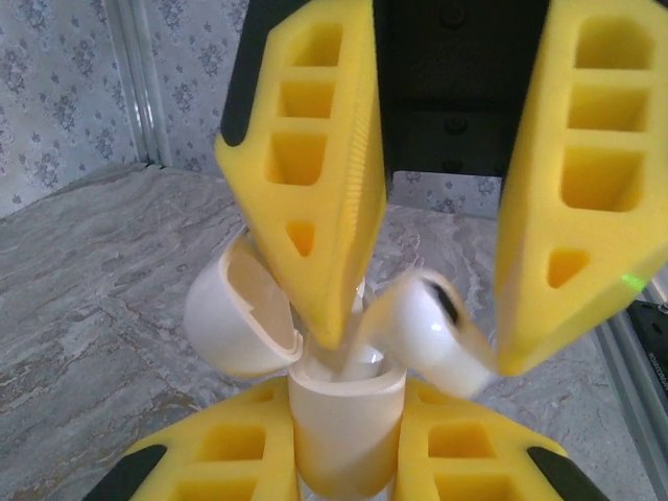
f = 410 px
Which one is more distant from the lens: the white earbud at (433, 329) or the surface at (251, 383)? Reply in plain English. The more distant is the surface at (251, 383).
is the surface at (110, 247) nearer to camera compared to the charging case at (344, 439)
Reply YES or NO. NO
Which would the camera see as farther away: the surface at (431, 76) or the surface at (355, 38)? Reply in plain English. The surface at (431, 76) lies farther out.
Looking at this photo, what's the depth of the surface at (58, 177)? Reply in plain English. 0.592 m, roughly.
